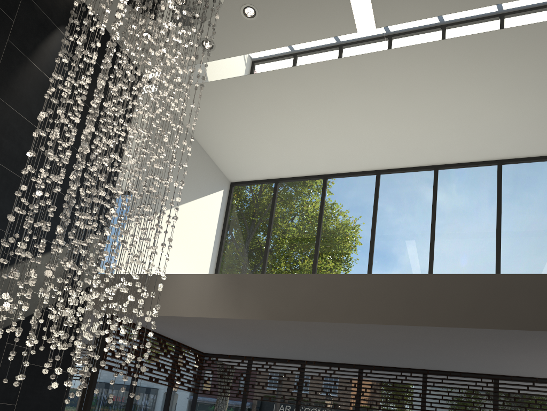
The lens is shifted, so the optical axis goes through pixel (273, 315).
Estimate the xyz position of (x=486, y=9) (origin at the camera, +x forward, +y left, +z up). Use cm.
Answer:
(449, -207, 298)

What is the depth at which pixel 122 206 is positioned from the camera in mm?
4007

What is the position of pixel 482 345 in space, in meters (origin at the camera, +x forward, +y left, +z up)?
(4.50, -2.04, -0.28)

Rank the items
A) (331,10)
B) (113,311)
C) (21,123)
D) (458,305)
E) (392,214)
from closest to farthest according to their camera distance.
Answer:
(458,305) → (21,123) → (331,10) → (113,311) → (392,214)

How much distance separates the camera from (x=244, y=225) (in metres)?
7.96

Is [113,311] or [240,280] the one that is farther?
[113,311]

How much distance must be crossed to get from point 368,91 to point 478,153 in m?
2.01

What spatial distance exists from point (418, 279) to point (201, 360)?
4142 millimetres

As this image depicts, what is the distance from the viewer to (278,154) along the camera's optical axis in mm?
7276

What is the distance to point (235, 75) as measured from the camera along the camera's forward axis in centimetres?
578

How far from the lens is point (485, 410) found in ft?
19.2

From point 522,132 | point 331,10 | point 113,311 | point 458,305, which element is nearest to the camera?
point 458,305

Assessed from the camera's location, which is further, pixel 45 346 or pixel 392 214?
pixel 392 214

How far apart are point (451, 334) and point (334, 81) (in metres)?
3.46

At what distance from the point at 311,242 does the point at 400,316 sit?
3.45 m

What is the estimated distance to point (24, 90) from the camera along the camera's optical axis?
14.4 feet

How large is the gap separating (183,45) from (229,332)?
301cm

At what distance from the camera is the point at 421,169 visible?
23.1ft

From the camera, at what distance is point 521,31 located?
4.66 metres

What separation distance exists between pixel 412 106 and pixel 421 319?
3236 mm

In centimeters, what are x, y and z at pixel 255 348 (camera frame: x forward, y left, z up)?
(641, 25, -45)

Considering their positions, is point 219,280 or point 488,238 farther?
point 488,238

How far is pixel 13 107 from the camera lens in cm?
428
